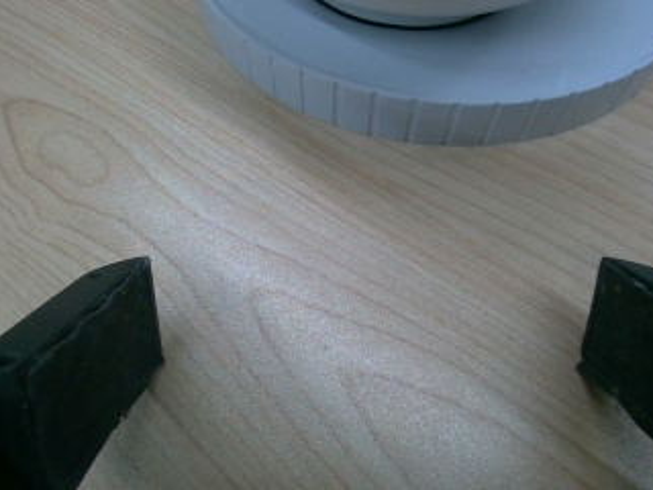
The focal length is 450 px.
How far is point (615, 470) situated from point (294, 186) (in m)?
0.092

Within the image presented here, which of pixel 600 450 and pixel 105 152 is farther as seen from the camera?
pixel 105 152

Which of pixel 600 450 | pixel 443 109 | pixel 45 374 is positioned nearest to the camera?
pixel 45 374

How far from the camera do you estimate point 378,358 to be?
0.095 meters

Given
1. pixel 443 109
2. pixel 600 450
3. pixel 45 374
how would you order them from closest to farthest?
pixel 45 374 → pixel 600 450 → pixel 443 109

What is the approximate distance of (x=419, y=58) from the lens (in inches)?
4.63

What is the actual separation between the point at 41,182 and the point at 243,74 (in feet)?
0.207

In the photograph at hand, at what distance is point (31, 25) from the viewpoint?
0.480 feet

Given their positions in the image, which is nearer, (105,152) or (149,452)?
(149,452)

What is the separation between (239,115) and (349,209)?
0.044 meters

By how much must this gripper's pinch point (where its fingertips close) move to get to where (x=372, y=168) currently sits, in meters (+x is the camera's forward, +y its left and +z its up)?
(0.005, -0.002, 0.027)

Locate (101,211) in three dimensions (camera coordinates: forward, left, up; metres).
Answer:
(0.113, 0.057, 0.009)

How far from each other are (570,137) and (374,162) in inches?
2.18

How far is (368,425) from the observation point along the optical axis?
89mm

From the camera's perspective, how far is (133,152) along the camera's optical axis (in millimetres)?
121

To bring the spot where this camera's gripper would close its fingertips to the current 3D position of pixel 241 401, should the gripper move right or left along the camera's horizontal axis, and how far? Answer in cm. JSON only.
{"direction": "left", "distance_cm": 2.8}

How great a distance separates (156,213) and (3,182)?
0.044 m

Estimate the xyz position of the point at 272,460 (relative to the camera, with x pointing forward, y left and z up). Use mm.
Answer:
(86, 10, -42)

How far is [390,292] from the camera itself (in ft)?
0.333

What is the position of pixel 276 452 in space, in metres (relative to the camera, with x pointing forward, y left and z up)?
(0.087, 0.010, -0.041)

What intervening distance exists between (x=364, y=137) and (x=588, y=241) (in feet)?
0.206

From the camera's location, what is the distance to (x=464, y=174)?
0.382 ft

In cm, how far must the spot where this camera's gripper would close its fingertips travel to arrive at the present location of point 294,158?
3.6

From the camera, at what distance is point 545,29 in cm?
12.2

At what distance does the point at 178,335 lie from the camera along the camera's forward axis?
0.098 metres

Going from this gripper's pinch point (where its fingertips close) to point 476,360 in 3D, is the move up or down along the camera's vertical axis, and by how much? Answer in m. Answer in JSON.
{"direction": "down", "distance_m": 0.018}

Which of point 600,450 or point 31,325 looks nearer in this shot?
point 31,325
